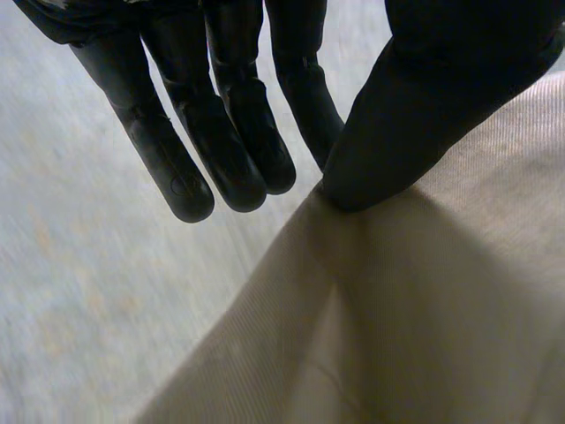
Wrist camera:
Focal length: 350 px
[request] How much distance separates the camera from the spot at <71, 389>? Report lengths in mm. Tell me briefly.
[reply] Roughly 628 millimeters from the viewpoint.
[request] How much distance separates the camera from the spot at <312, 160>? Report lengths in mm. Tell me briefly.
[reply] Roughly 838 millimeters from the viewpoint.
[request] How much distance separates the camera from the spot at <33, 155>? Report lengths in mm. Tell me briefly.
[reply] Roughly 660 millimeters from the viewpoint.
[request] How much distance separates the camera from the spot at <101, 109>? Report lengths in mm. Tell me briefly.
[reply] Roughly 701 millimeters from the viewpoint.
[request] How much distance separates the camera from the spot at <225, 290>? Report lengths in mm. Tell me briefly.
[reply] Roughly 730 millimeters from the viewpoint.
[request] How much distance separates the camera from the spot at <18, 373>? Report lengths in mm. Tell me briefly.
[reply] Roughly 611 millimeters from the viewpoint.
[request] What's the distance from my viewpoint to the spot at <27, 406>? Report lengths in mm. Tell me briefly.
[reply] Around 606 millimeters.
